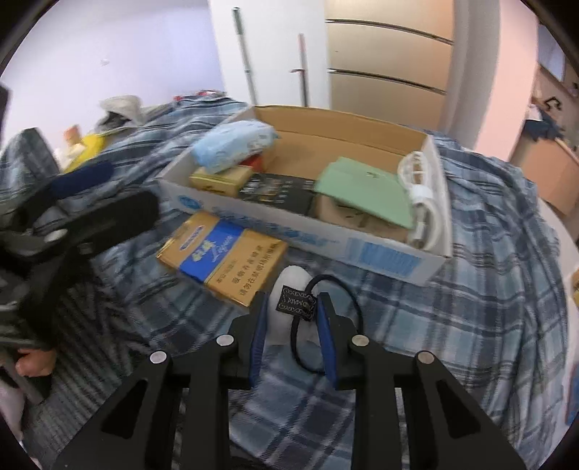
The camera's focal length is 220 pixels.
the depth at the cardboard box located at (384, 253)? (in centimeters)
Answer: 12.9 cm
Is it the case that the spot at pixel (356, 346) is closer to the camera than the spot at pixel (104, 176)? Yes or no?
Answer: yes
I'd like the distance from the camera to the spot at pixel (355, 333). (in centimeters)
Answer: 8.5 cm
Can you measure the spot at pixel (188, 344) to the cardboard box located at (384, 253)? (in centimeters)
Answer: 14.1 cm
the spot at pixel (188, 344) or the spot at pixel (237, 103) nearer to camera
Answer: the spot at pixel (188, 344)
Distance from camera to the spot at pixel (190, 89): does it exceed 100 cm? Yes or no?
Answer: yes
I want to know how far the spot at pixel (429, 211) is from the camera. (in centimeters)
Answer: 13.9 cm
